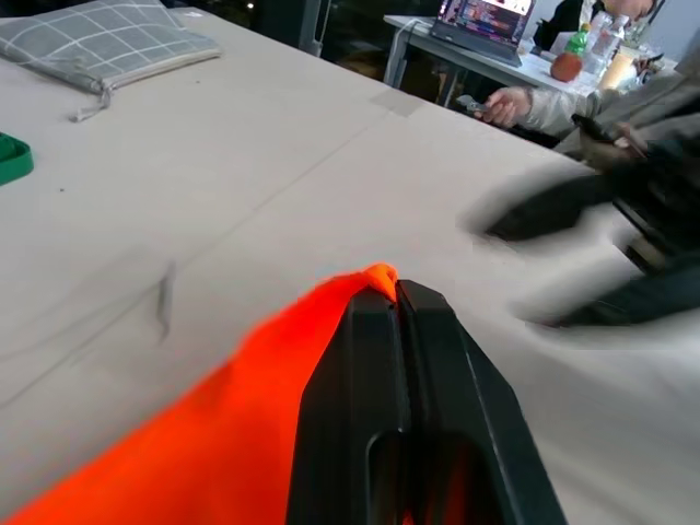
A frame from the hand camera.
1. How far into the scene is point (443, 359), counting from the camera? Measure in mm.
~68 mm
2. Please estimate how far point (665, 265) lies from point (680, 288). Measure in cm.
~0.9 cm
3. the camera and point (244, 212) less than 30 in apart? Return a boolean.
true
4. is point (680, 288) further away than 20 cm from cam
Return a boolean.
false
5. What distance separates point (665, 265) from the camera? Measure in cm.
~13.7 cm
